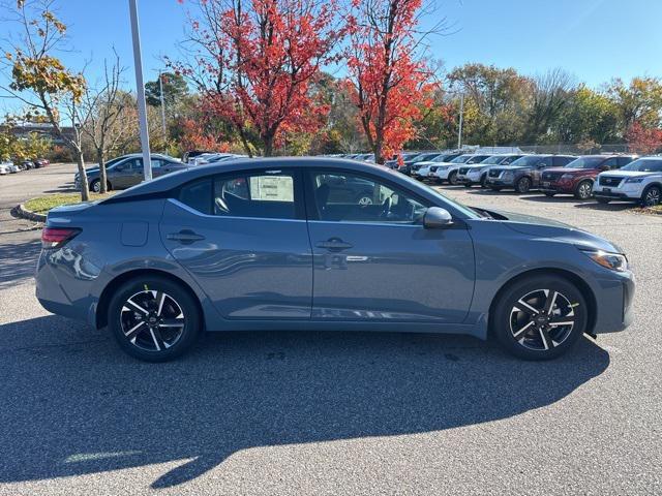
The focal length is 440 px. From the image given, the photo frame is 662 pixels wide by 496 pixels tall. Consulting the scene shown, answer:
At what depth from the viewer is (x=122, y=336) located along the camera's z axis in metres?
3.65

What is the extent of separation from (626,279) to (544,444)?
1.69 meters

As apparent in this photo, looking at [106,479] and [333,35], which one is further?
[333,35]

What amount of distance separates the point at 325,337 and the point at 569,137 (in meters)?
57.7

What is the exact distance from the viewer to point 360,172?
3.66m

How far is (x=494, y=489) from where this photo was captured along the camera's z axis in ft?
7.67

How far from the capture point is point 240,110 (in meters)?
9.04

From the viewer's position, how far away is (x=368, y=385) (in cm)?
334

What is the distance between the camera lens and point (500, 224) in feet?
11.7

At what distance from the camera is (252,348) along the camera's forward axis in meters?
3.97

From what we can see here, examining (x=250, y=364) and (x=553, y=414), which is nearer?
(x=553, y=414)

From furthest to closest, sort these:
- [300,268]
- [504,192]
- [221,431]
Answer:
[504,192] > [300,268] > [221,431]

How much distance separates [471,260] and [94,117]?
13.5 metres

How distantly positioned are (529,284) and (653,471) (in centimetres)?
146

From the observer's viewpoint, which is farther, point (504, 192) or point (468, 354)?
point (504, 192)

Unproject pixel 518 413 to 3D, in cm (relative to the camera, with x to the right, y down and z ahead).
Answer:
(127, 112, 300)

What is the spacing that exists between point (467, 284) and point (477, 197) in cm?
1571

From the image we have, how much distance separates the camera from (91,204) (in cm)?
384

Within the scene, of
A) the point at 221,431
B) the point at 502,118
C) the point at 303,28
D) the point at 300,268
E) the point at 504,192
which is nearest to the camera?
the point at 221,431

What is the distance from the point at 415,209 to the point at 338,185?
25.9 inches

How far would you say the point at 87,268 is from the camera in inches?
140

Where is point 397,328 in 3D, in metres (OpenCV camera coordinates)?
(0.55, 0.66, 3.63)

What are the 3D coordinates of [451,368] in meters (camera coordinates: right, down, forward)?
(0.98, 0.98, 3.61)
